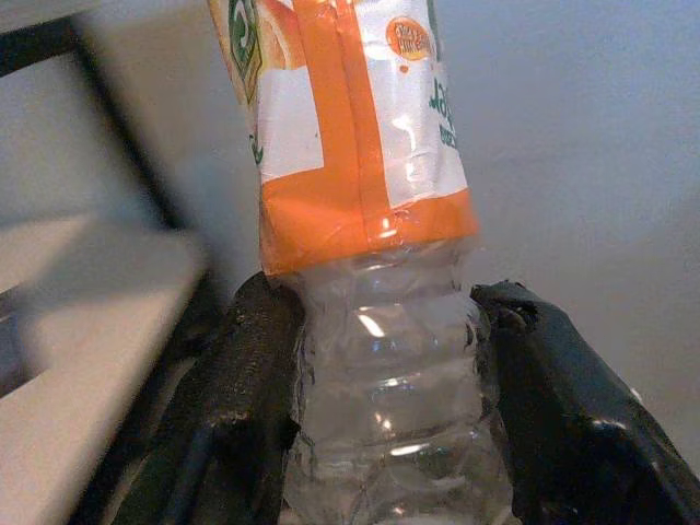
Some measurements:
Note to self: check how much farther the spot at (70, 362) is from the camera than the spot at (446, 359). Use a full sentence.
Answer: Measured from the camera, the spot at (70, 362) sits behind the spot at (446, 359) by 20.1 cm.
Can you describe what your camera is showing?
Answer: Two black gripper fingers are around a clear, ridged plastic bottle with an orange and white label, with a pale surface off to the left.
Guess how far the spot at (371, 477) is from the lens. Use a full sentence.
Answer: Relative to the camera, the spot at (371, 477) sits at a depth of 7.7 cm.
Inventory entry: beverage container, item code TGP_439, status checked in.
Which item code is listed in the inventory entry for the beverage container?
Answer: The item code listed is TGP_439.
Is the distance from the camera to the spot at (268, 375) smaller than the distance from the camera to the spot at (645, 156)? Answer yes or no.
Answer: Yes
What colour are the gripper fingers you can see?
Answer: Black
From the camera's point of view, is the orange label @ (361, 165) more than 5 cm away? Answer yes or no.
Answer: Yes
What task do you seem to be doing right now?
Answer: Gripping a plastic bottle
